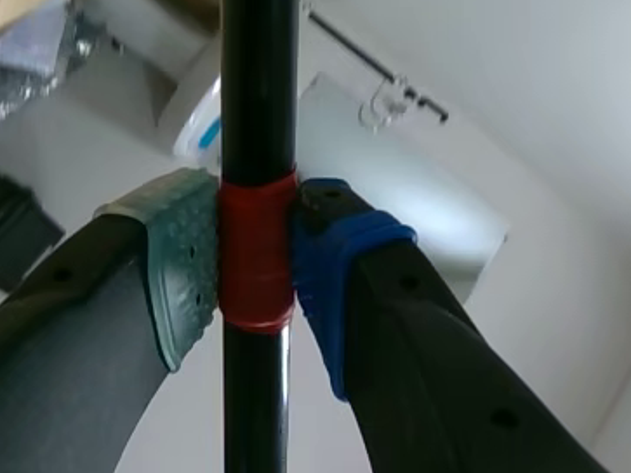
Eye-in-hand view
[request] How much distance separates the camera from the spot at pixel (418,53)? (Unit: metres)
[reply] The depth is 2.37 m.
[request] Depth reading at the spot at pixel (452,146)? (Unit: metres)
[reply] Looks like 2.60 m.
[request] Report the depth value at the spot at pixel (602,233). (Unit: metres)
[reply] Close to 2.70 m.
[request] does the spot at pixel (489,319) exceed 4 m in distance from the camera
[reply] no
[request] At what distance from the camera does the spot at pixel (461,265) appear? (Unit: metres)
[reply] The camera is 2.61 m from the spot at pixel (461,265).
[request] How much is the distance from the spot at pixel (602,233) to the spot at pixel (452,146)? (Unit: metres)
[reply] About 0.71 m.
